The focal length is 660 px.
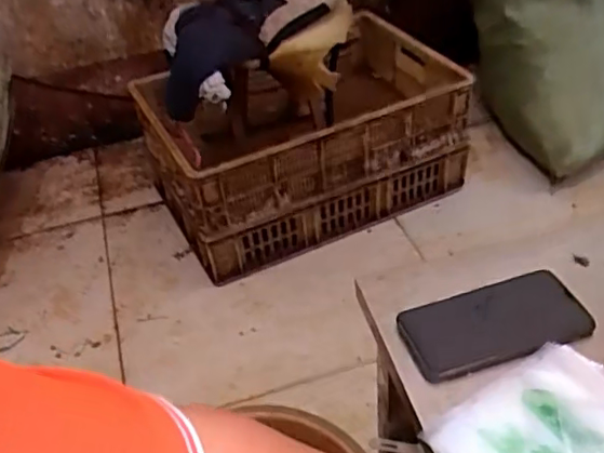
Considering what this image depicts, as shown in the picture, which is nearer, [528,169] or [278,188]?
[278,188]

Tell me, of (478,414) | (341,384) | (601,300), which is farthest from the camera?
(341,384)

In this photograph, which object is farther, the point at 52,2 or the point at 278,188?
the point at 52,2

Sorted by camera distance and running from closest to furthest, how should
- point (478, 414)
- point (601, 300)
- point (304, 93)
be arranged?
point (478, 414) < point (601, 300) < point (304, 93)

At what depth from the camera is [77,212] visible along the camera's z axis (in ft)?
5.312

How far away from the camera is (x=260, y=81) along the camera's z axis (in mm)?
1371

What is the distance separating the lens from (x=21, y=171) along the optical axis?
1801mm

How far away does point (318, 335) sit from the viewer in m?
1.183

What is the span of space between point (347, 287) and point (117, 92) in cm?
95.6

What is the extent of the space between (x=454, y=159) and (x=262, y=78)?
0.450 meters

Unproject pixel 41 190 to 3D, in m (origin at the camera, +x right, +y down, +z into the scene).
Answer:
(-0.688, -0.093, 1.718)

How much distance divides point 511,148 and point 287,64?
2.586 feet

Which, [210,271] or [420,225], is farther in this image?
[420,225]

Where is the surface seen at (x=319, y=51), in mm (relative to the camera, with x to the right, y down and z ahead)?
(30, -315, 1199)

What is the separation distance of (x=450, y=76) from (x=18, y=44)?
1.118m

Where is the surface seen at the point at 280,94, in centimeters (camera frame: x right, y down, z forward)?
(-4.8, -28.5, 143.4)

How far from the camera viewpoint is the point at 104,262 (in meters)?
1.466

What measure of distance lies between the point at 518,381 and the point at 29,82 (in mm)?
1666

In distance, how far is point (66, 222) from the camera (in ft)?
5.221

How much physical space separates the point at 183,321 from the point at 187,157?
12.54 inches

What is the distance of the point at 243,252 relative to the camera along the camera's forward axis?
1.306m

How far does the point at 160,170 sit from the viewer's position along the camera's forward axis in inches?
58.18

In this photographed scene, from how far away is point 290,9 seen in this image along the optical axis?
3.987ft
